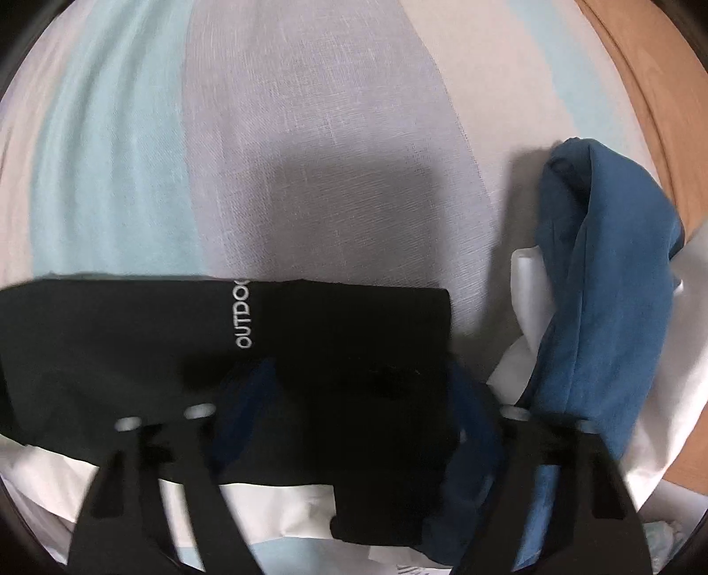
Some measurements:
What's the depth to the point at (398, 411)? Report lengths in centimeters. Approximately 12.2 centimeters.
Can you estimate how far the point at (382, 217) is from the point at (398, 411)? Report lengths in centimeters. Approximately 9.5 centimeters.
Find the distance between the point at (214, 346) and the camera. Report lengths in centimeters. Approximately 10.5 centimeters.
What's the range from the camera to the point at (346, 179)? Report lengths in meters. Approximately 0.123 meters.
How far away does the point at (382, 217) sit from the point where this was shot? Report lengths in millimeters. Approximately 128 millimeters.
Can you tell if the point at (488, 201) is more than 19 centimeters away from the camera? No.
